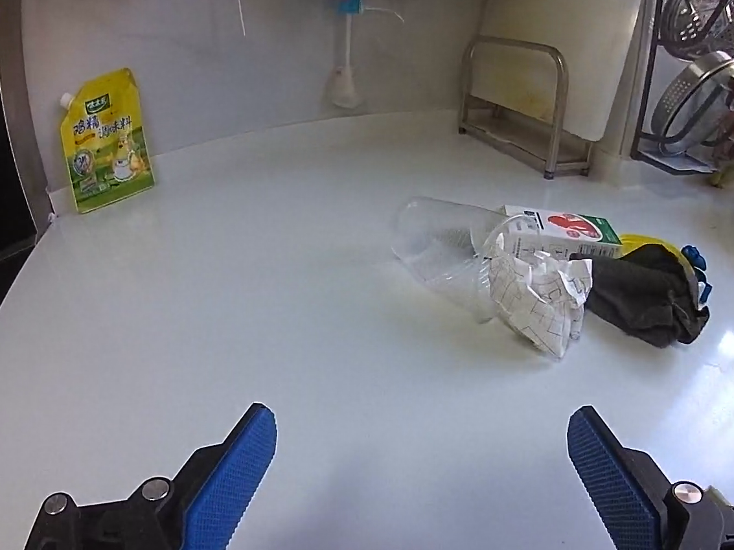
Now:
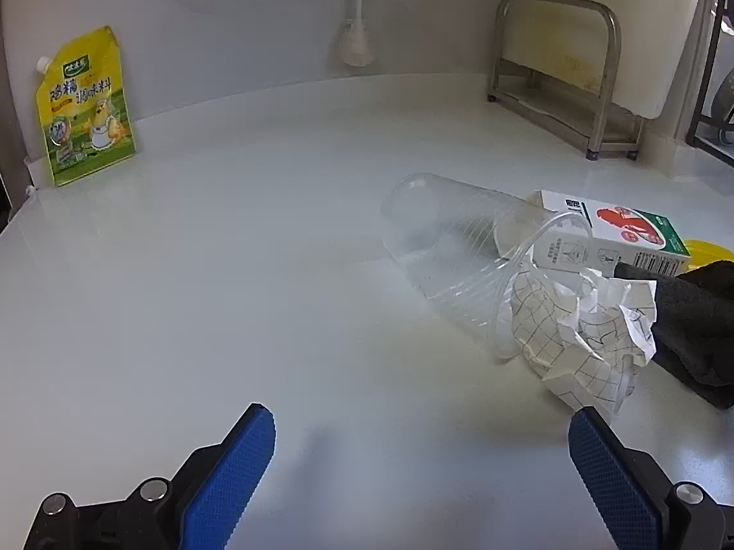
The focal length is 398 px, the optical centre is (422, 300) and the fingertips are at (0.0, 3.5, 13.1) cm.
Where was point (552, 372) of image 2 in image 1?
[516, 315]
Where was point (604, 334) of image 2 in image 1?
[551, 291]
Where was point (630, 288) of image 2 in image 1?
[571, 264]
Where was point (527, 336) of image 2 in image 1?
[500, 297]
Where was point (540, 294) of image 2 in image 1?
[507, 268]
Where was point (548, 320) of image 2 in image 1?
[512, 283]
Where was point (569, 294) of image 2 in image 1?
[523, 264]
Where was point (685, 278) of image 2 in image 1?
[621, 259]
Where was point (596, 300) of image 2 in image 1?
[545, 269]
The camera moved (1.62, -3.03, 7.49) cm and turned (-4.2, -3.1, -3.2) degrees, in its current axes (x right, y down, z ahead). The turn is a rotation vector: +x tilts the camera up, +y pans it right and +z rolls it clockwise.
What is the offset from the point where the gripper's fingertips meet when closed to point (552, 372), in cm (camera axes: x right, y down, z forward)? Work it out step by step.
Same point in image 1: (516, 315)
Lens distortion: small
With the camera's turn undone = (516, 315) rotated by (4.2, 3.1, 3.2) degrees = (539, 292)
Shift in y = 292 - 372 = -80 px
Pixels from centre = 292 - 300 = -8 px
Depth = (focal length * move down - pixels from centre * move ahead) / shift = (398 * (-3.03) - (-8) * 7.49) / (-80) = (-1205.94 - (-59.92)) / (-80) = -1146.02 / (-80) = 14.3 cm
Right of the camera: about 4.9 cm
Down from the camera: about 2.8 cm
From the fingertips = (right, down, depth) - fingertips = (4.9, 2.8, 14.3) - (0.0, 3.5, 13.1) = (4.9, -0.7, 1.2) cm
Between the fingers? maybe
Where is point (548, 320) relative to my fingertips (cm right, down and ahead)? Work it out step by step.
Same point in image 1: (512, 283)
Lens distortion: small
With the camera's turn undone = (512, 283) rotated by (4.2, 3.1, 3.2) degrees = (537, 259)
Shift in y = 259 - 320 = -61 px
Pixels from centre = 259 - 300 = -41 px
Depth = (focal length * move down - pixels from centre * move ahead) / shift = (398 * (-3.03) - (-41) * 7.49) / (-61) = (-1205.94 - (-307.09)) / (-61) = -898.85 / (-61) = 14.7 cm
Right of the camera = (x - centre x) * depth / focal length = (548 - 422) * 14.7 / 398 = 4.7 cm
Down from the camera = (y - centre y) * depth / focal length = (320 - 300) * 14.7 / 398 = 0.7 cm
From the fingertips = (right, down, depth) - fingertips = (4.7, 0.7, 14.7) - (0.0, 3.5, 13.1) = (4.7, -2.8, 1.6) cm
Between the fingers? no
